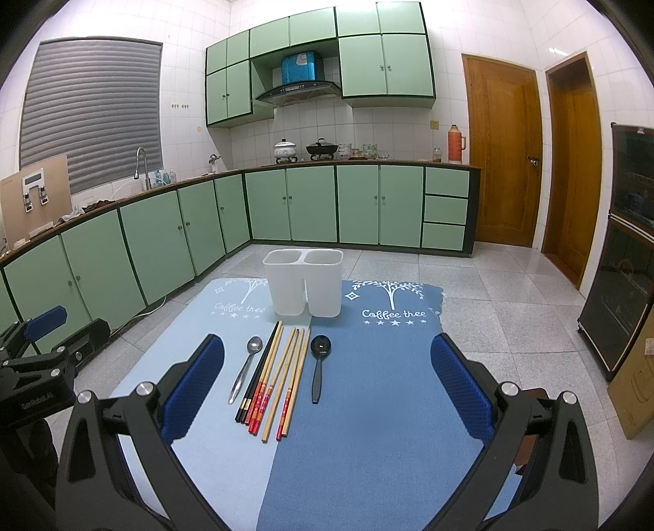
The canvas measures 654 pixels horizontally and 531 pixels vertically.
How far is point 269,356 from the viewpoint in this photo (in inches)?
15.71

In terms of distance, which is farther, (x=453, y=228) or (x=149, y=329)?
(x=453, y=228)

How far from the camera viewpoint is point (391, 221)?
6.681 ft

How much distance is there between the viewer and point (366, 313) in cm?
50.8

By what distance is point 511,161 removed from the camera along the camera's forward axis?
188.2 cm

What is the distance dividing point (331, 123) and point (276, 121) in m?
0.642

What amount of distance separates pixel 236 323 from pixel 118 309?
50.80 inches

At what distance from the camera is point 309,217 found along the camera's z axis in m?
2.252

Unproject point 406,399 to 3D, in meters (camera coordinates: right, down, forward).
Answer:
(0.112, 0.188, 0.309)

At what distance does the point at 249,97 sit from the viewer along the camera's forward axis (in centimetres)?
197.8

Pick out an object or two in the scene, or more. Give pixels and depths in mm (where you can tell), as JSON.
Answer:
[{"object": "black spoon", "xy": [318, 366], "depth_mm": 375}, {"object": "white two-compartment holder", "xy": [303, 282], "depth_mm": 489}, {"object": "dark glass cabinet", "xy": [630, 245]}, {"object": "metal spoon", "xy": [246, 364], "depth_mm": 380}, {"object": "blue two-tone mat", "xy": [368, 409], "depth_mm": 301}]

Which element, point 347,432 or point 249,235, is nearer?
point 347,432

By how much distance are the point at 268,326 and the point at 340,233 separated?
71.34 inches

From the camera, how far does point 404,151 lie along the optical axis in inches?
87.25

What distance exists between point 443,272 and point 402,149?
1301 millimetres

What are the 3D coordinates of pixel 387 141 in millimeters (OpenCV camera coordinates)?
(592, -1247, 2226)

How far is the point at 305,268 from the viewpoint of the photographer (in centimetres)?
45.8

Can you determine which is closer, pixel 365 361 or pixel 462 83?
pixel 365 361
